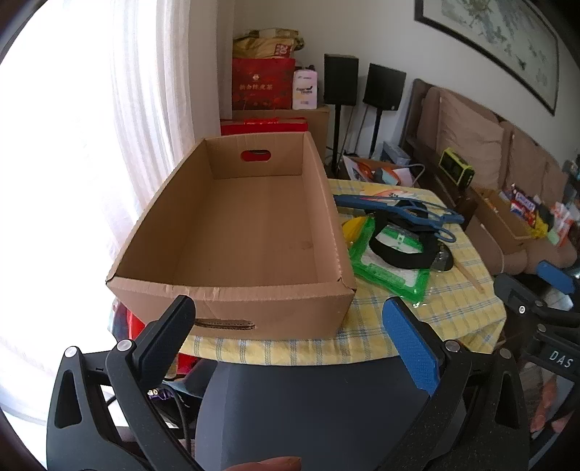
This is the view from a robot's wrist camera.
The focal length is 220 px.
**please estimate depth for the cardboard box located at x=232, y=301
Answer in centimeters.**
around 16.6 centimeters

**please estimate depth for point x=434, y=276
Answer in centimeters.**
around 31.3 centimeters

**please estimate depth for point x=166, y=227
Answer in centimeters.**
around 29.4 centimeters

**please estimate depth for point x=364, y=238
Answer in centimeters.**
around 34.7 centimeters

